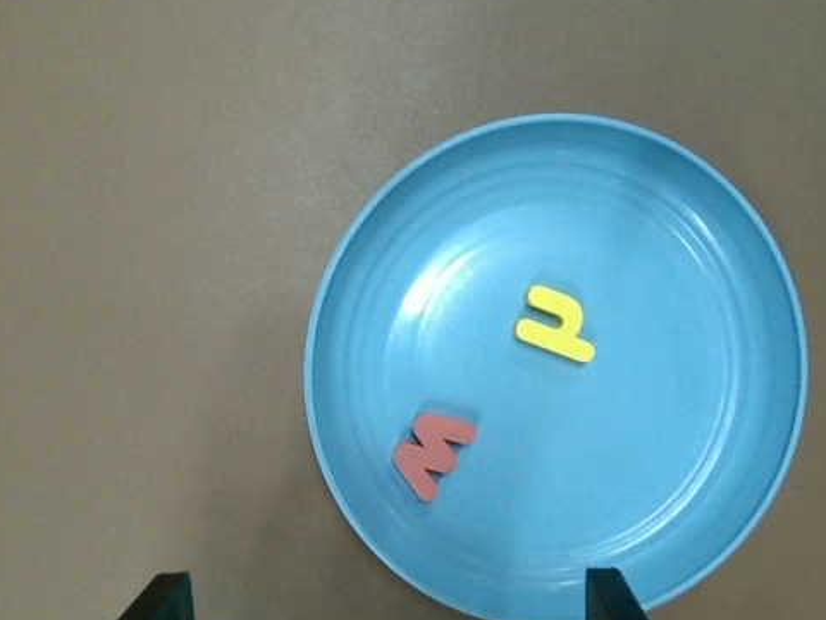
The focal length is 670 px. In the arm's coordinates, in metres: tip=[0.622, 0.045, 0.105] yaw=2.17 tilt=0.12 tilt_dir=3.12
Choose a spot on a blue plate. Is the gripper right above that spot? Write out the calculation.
Blue plate: pixel (742, 440)
Spot straight below the gripper: (388, 482)
Offset right in the image ≈ 0.146 m
Offset up in the image ≈ 0.013 m
Image right, in the arm's axes = (cos(yaw), sin(yaw)) = (cos(2.17), sin(2.17)) = (-0.564, 0.826)
Image up, in the arm's axes = (-sin(yaw), cos(yaw)) = (-0.826, -0.564)
Move = offset right · image right + offset up · image up = 0.146 · (-0.564, 0.826) + 0.013 · (-0.826, -0.564) = (-0.093, 0.113) m
Goal = tip + move = (0.622, 0.045) + (-0.093, 0.113) = (0.529, 0.158) m
Length of the move = √((-0.093)² + 0.113²) = 0.146 m
Lined up (within 0.02 m)? 0.146 ≥ 0.02, so no
